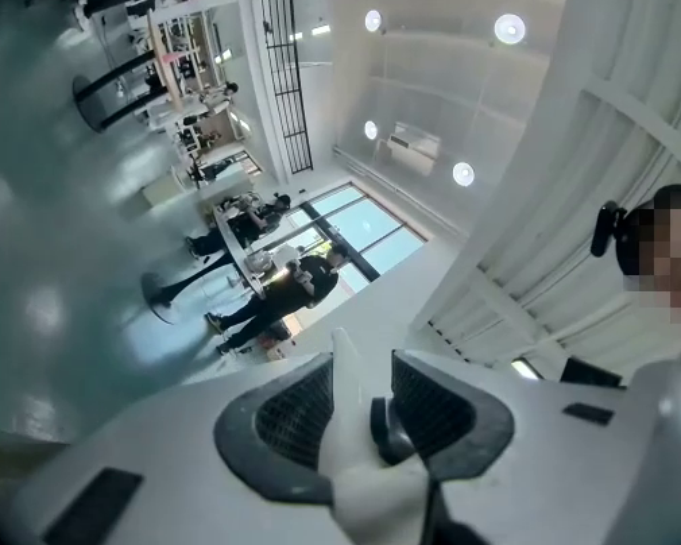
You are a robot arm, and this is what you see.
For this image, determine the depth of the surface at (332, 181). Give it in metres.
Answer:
5.78
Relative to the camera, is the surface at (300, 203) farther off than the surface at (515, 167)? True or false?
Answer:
true
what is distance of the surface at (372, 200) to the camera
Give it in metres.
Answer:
5.60
